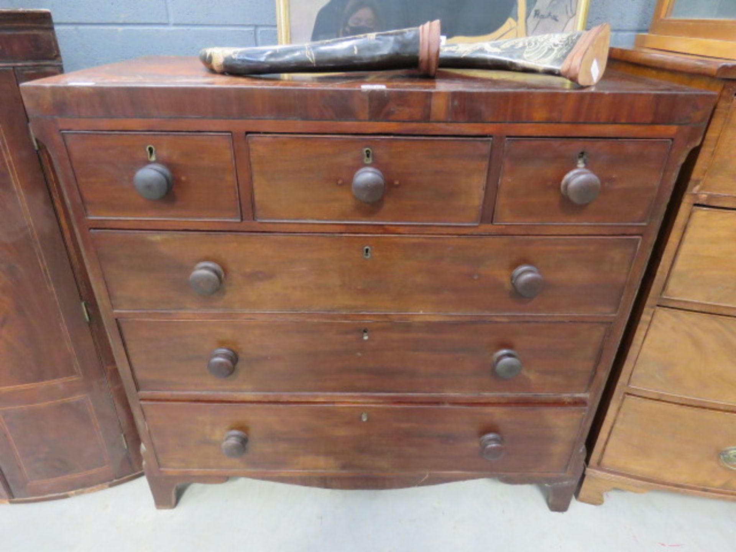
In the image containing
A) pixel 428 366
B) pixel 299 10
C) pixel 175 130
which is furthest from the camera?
pixel 299 10

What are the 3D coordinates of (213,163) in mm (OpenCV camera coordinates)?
(-272, -198, 835)

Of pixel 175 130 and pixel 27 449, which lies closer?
pixel 175 130

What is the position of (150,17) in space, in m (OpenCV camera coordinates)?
(-0.60, -0.71, 1.30)

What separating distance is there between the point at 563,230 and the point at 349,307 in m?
0.45

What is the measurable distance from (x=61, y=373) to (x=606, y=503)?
1.51 meters

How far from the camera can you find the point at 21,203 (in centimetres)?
99

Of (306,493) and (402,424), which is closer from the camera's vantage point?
(402,424)

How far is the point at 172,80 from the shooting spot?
82 centimetres

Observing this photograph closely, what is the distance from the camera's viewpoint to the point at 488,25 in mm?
1274

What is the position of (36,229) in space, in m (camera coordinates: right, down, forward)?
(-0.71, -0.10, 1.02)

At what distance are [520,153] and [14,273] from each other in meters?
1.08

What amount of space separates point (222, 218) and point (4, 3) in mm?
1028

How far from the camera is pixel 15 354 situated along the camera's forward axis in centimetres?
111

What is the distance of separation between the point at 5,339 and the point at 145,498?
587 millimetres

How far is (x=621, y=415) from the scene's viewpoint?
3.90ft

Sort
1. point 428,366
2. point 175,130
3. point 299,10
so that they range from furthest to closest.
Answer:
point 299,10 > point 428,366 > point 175,130

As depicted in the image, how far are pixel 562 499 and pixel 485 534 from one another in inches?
9.4

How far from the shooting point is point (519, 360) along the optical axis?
1056 mm

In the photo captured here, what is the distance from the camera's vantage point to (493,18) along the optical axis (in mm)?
1268

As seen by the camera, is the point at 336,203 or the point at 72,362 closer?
the point at 336,203

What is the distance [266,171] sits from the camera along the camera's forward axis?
2.77 ft

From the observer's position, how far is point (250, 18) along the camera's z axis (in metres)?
1.31
